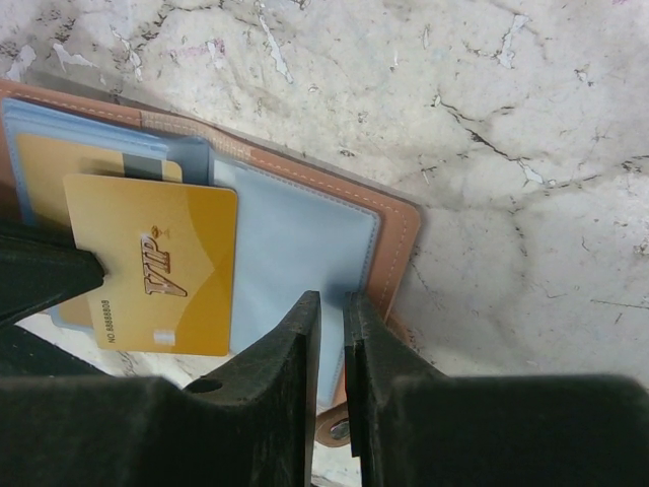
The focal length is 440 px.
In this photo, of the table at x=580, y=152 and the card holder at x=403, y=223, the more distant one is the card holder.
The distance between the lens and the gold card at x=154, y=274 is 169 millimetres.
In the depth comparison of pixel x=273, y=158 and pixel x=251, y=368, the closer one is pixel x=251, y=368.
The camera's distance to pixel x=298, y=195 is greater than its distance to pixel x=635, y=190 by 38 millimetres.
